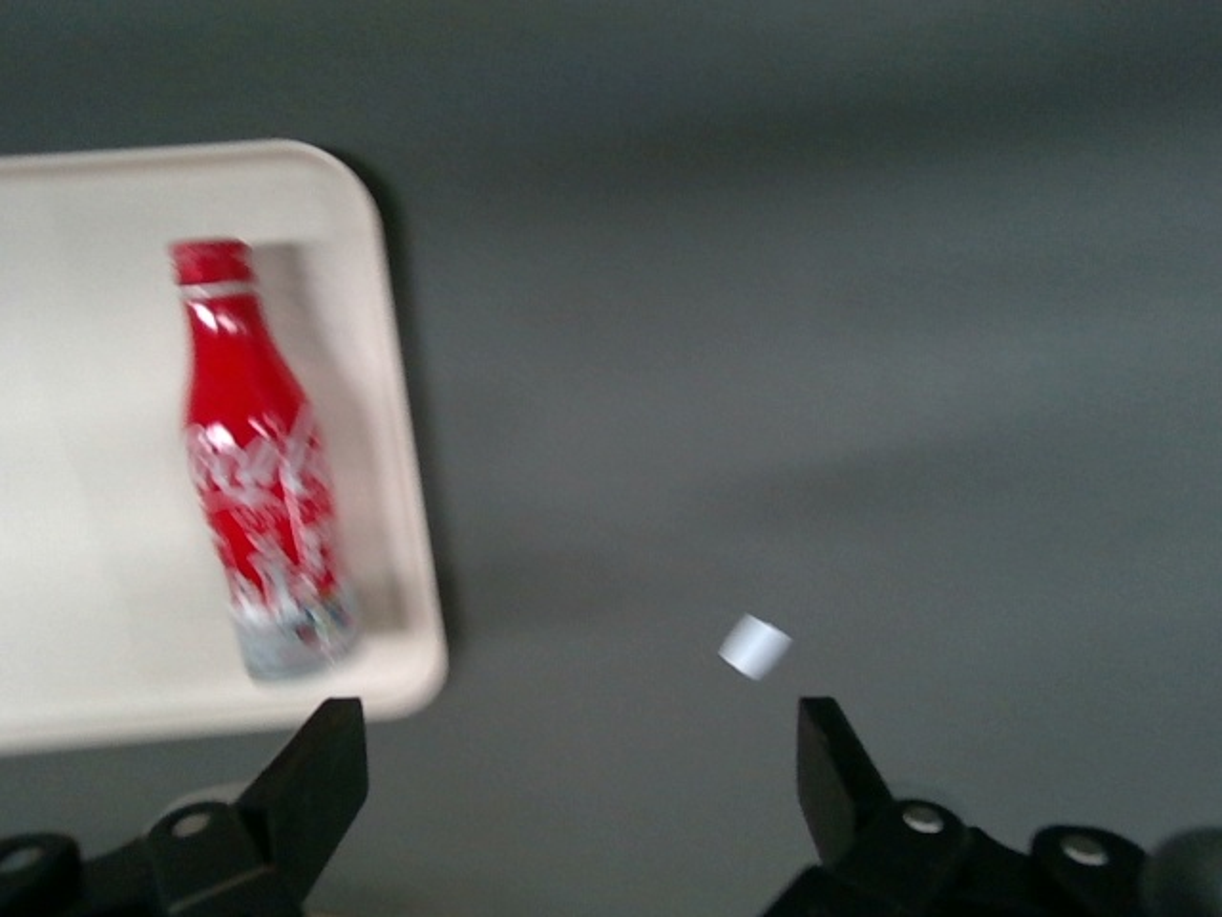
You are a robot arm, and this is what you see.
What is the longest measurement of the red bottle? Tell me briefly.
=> About 0.184 m, I think.
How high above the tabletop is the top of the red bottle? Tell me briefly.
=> Its top is 0.048 m up.
